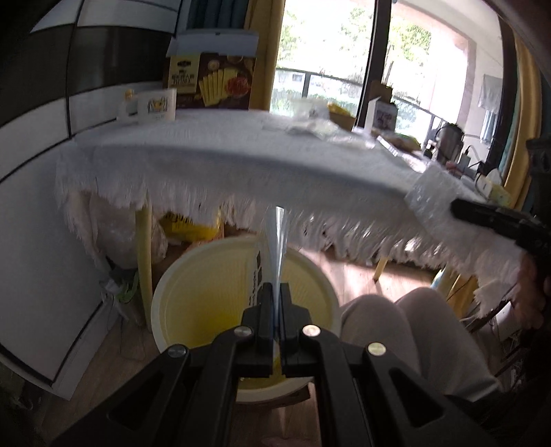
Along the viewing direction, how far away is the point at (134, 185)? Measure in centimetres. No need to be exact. I'd estimate 29 centimetres.
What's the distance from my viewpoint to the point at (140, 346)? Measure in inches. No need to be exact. It's roughly 25 inches from the lens.
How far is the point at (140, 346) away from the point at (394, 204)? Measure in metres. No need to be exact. 0.91 metres or so.
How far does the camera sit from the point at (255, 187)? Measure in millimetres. It's 260 millimetres away.
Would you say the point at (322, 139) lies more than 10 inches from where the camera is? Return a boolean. true
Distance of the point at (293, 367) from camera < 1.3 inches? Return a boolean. false
